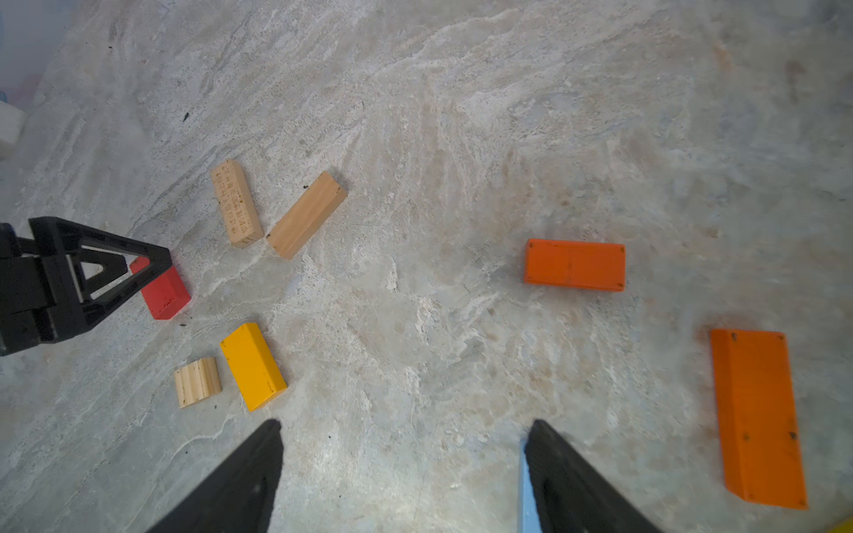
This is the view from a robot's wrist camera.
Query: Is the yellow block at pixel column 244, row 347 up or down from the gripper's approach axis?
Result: The gripper should go down.
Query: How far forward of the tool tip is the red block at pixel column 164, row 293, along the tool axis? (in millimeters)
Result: It's 166 millimeters.
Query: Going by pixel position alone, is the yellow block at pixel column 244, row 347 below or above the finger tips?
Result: In the image, the yellow block at pixel column 244, row 347 is above the finger tips.
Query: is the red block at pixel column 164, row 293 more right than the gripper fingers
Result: Nope.
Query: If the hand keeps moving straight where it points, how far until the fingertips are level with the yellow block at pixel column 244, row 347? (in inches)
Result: 5.1 inches in the pointing direction.
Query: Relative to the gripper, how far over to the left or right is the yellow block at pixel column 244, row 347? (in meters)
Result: Something like 0.136 meters left.
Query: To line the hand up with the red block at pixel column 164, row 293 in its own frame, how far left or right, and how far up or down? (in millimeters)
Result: You'd move 220 millimeters left and 53 millimeters down.
